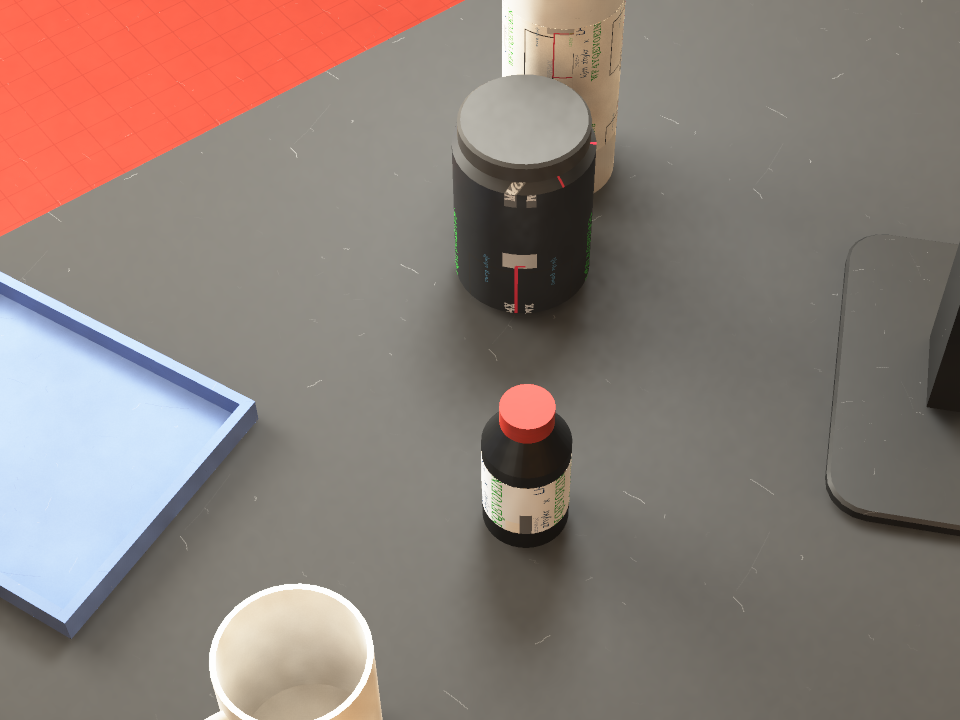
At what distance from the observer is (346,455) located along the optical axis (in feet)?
3.319

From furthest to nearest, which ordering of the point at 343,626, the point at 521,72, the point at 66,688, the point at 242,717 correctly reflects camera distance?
the point at 521,72 → the point at 66,688 → the point at 343,626 → the point at 242,717

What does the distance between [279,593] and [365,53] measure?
516 millimetres

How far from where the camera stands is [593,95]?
1068mm

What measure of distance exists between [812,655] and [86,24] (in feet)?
5.426

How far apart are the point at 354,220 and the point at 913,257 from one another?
0.364m

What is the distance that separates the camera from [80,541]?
3.192 ft

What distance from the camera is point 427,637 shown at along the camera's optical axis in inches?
36.84

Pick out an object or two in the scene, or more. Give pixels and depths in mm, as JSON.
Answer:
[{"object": "jar", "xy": [523, 192], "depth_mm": 986}]

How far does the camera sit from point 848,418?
39.84 inches

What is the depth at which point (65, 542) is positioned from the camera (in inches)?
38.29

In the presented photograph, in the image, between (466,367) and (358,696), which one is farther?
(466,367)

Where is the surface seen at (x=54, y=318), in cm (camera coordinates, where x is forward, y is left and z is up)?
(107.0, 26.7, 2.6)

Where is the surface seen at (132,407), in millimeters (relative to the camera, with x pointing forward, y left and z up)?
(1031, 210, -29)

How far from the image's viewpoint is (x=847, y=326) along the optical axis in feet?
3.462

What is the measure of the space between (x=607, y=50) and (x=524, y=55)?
0.167 feet

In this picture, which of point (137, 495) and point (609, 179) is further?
point (609, 179)

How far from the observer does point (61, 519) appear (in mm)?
982
